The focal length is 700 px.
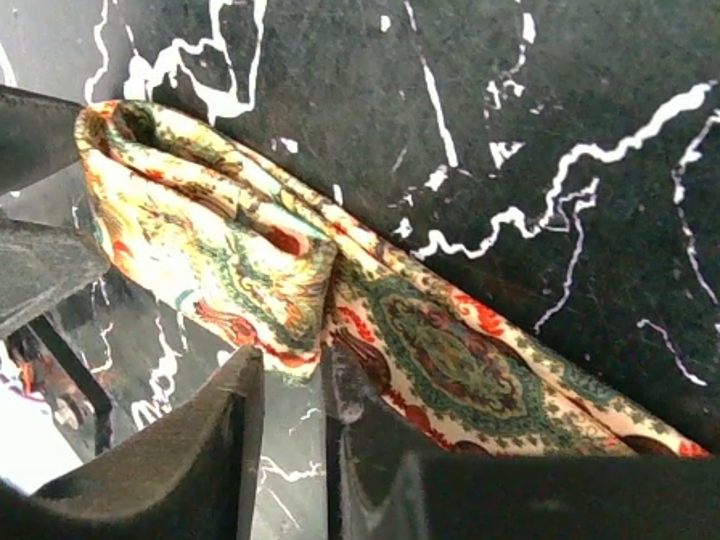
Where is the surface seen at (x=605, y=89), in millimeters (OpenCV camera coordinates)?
(34, -25, 98)

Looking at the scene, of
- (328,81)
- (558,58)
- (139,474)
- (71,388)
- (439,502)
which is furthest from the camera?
(71,388)

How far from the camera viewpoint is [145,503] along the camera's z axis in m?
0.064

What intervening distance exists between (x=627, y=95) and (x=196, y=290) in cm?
10.1

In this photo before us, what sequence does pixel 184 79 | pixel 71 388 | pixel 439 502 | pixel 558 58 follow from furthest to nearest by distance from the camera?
pixel 71 388
pixel 184 79
pixel 558 58
pixel 439 502

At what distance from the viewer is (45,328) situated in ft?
1.150

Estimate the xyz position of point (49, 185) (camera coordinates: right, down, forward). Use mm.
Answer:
(-117, -32, 256)

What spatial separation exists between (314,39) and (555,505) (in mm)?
113

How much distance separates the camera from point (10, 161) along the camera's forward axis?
7.74 inches

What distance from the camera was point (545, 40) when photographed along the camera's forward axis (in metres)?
0.101

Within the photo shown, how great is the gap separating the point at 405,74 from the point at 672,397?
0.225 feet

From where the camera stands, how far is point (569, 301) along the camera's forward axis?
0.118 metres

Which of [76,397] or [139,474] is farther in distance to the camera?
[76,397]

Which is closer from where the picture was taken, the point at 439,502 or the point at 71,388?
the point at 439,502

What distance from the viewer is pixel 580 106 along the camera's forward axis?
0.333 feet

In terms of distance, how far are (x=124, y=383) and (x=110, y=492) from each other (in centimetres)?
24.4

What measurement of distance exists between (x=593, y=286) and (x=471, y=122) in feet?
0.108

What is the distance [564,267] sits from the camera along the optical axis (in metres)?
0.116

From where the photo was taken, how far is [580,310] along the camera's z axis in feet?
0.386

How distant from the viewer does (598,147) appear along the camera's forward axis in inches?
4.04

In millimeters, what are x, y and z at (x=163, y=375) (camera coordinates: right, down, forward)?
(-75, 40, 262)

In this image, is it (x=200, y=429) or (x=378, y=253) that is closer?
(x=200, y=429)

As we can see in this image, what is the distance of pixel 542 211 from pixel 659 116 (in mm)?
25
